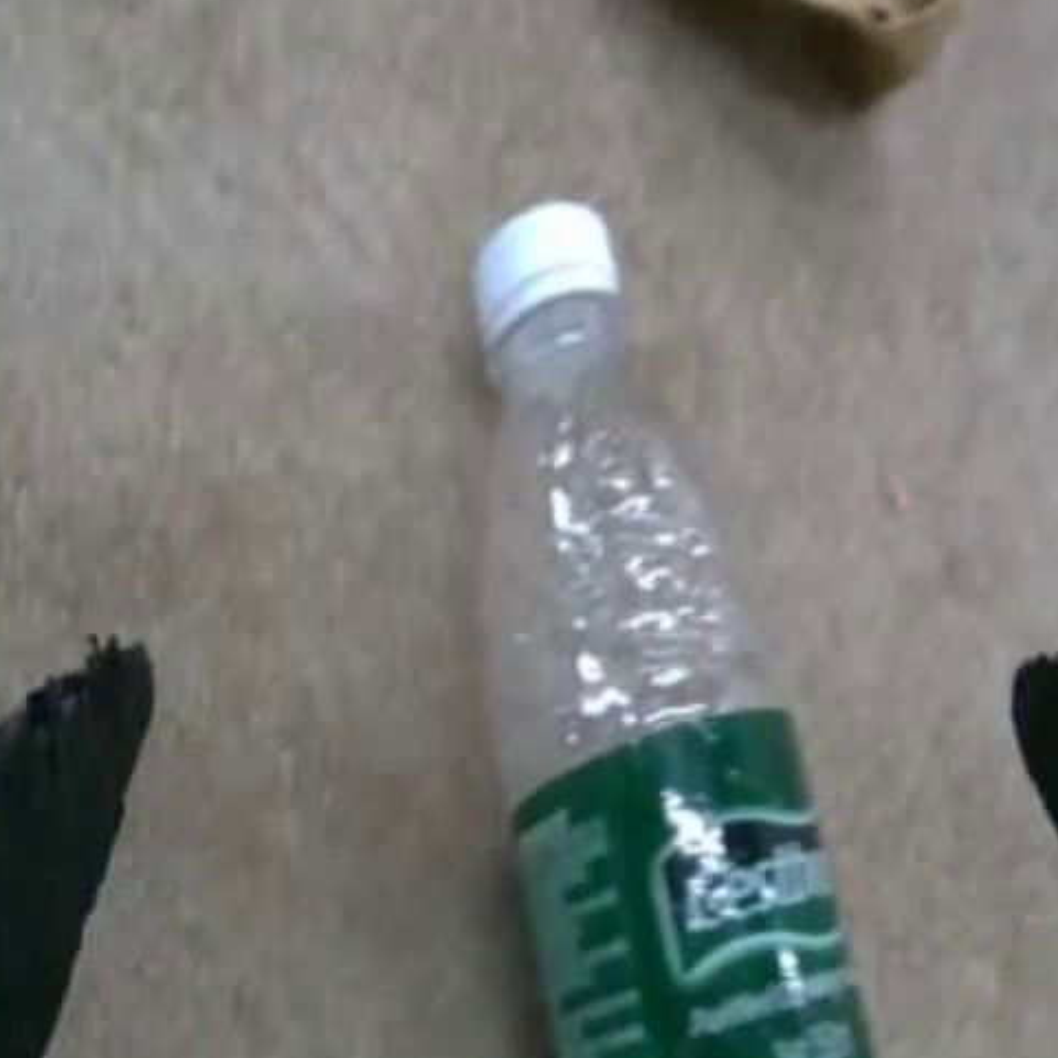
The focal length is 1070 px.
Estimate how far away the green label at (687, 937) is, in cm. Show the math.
True size ≈ 5.6 cm
Edge pixels: (541, 973), (834, 902)
Size in the image = √((834 - 541)² + (973 - 902)²) = 301 px
Distance from the camera = focal length · true size / size in the image = 1070 · 5.6 / 301 = 19.9 cm
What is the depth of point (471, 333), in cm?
26.5
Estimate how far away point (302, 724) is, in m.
0.225
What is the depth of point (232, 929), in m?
0.210
